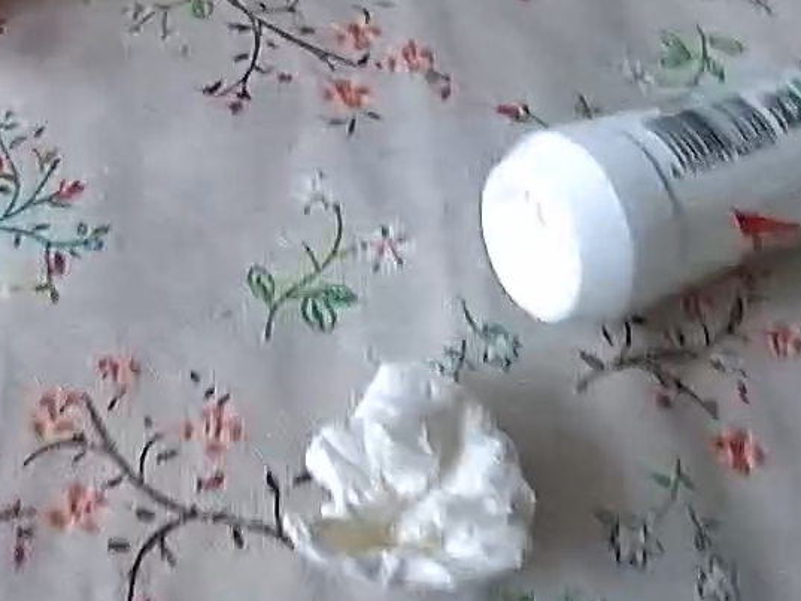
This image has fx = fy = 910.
Scanning this photo from top to bottom, which do you reach first, the white bottle at (692, 193) or the crumpled tissue?
(1) the crumpled tissue
(2) the white bottle
2
The arm nudges the crumpled tissue directly toward the white bottle at (692, 193). In which image direction does the crumpled tissue move, left or right?
(1) right
(2) left
1
If pixels are streamed from the bottom row upward, does the white bottle at (692, 193) arrive after the crumpled tissue?
(1) yes
(2) no
1
In a horizontally flipped copy of this photo, is the white bottle at (692, 193) to the right or left of the crumpled tissue?
(1) left
(2) right
1
